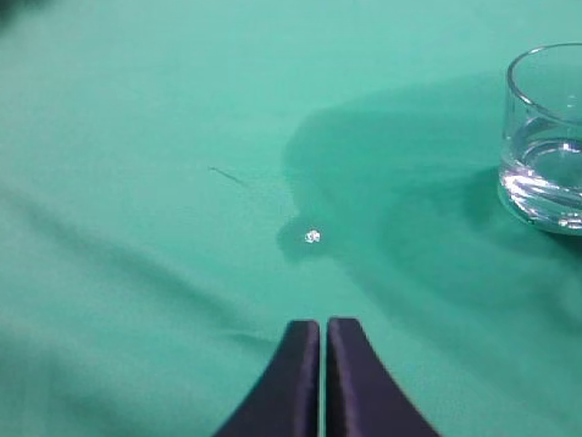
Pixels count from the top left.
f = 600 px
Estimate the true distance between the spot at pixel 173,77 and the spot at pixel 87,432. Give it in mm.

293 mm

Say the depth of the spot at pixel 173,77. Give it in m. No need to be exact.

0.47 m

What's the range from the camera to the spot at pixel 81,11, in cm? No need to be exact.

56 cm

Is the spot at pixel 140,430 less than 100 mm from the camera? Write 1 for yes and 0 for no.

0

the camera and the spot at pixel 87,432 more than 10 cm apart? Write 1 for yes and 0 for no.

1

